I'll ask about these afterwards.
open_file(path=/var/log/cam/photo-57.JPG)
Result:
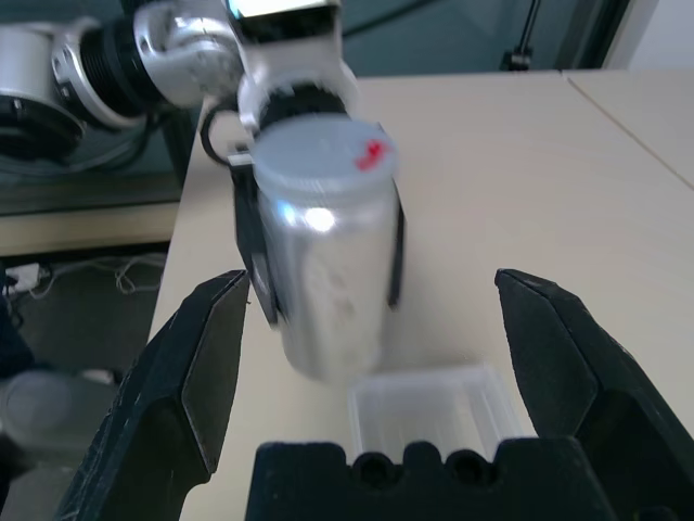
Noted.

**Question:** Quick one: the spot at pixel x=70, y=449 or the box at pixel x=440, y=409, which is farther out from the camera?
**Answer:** The spot at pixel x=70, y=449, I'd say.

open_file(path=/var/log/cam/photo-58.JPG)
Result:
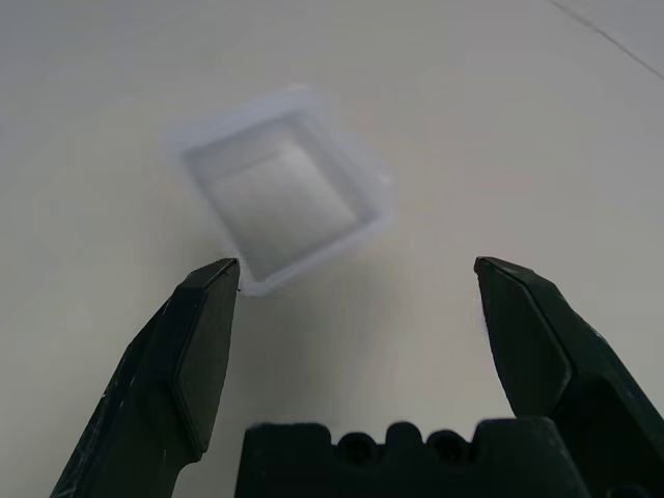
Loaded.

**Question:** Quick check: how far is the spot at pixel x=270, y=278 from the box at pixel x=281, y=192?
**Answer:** Around 67 mm.

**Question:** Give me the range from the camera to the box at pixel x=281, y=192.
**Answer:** Its depth is about 284 mm.

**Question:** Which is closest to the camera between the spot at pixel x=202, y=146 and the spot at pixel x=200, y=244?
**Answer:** The spot at pixel x=200, y=244 is nearer.

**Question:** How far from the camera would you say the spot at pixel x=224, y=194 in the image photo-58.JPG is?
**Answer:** The depth is 277 mm.

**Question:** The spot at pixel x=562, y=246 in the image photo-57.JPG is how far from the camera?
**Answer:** It's 430 mm away.

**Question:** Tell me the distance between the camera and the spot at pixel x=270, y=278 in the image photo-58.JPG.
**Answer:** Around 249 mm.

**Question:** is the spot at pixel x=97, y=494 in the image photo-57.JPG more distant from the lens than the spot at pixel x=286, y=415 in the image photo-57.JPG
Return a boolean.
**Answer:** False

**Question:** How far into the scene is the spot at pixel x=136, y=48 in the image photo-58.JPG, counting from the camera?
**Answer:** The spot at pixel x=136, y=48 in the image photo-58.JPG sits about 347 mm away.

